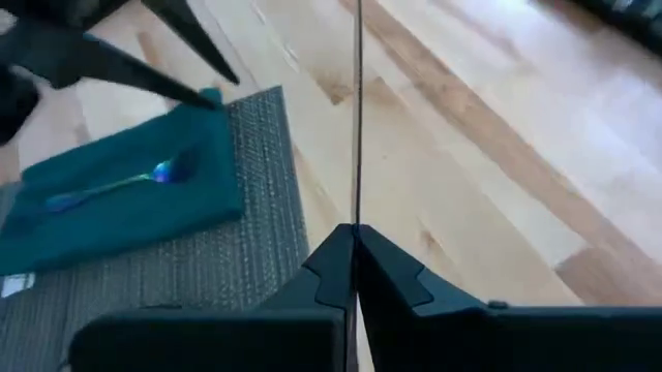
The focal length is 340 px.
depth from camera for the thin knife near column 359, row 115
A rough figure will do.
29 cm
Give an estimate of the distance between the thin knife near column 359, row 115 and the point at column 336, row 17. A rough figure will do.
12 cm
Has the point at column 538, row 301 got more than 30 cm of space between it and the camera? Write 1 for yes and 0 for no.
0
the depth at the point at column 335, row 190? A rough figure will do.
27 cm
Which would the camera see as farther away: the point at column 336, row 17 or the point at column 264, row 245?
the point at column 336, row 17
Quick one: depth of the point at column 523, row 264? A rough figure will do.
22 cm
Work out how far the point at column 264, row 245 is from the point at column 523, row 264. A rough figure will do.
19 cm
